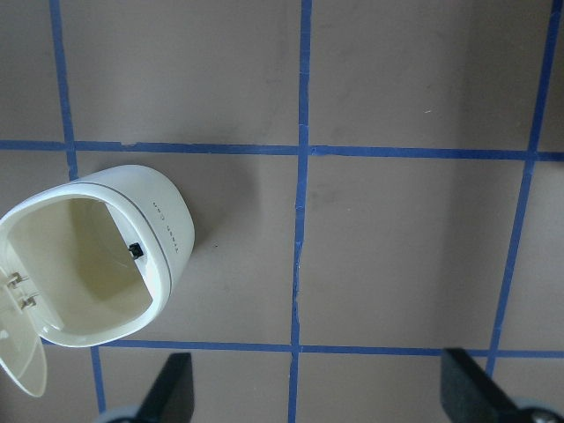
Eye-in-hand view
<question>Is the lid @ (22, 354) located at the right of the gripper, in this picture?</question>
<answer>no</answer>
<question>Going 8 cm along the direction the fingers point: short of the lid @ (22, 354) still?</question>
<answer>yes</answer>
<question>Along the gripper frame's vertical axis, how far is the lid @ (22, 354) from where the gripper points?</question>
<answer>down 5.6 cm</answer>
